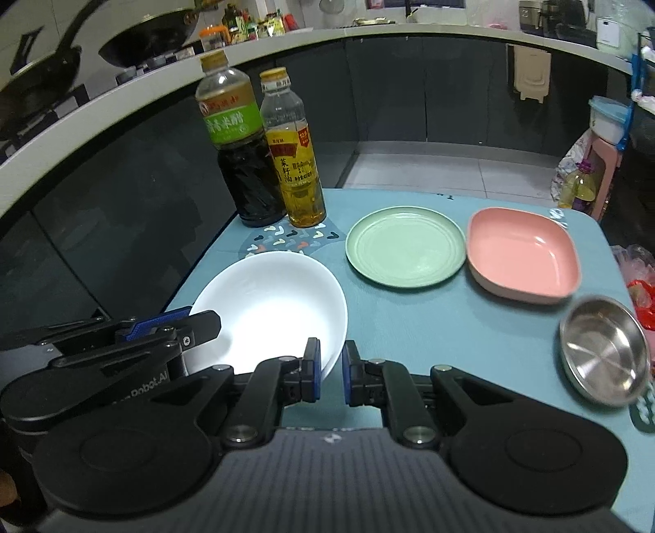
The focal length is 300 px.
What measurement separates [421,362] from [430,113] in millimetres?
1560

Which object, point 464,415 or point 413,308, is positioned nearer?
point 464,415

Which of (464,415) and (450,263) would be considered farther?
(450,263)

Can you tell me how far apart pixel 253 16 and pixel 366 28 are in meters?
0.635

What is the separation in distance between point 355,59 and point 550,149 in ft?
3.885

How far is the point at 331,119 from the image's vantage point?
1.204 meters

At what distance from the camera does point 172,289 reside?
51.6 cm

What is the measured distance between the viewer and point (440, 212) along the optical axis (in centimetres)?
40.5

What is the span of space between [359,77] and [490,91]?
27.34 inches

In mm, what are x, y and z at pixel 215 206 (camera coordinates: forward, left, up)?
(613, 246, 141)

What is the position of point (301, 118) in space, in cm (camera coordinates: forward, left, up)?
(33.1, 3.4, 18.4)

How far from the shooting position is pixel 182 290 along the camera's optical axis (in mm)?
384

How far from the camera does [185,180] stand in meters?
0.512

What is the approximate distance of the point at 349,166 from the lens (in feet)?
5.142

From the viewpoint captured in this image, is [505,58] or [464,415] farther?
[505,58]

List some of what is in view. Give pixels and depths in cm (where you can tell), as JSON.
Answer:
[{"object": "dark vinegar bottle", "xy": [241, 151], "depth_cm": 37.1}, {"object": "small steel bowl", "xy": [604, 354]}, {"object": "yellow oil bottle", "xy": [294, 151], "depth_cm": 35.0}, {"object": "white bowl", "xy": [270, 307], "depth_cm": 18.9}, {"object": "pink square dish", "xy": [524, 256], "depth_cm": 31.7}, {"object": "green plate", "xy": [405, 246], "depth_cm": 36.5}]

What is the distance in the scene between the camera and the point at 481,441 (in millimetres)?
49

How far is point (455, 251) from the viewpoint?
0.341 m
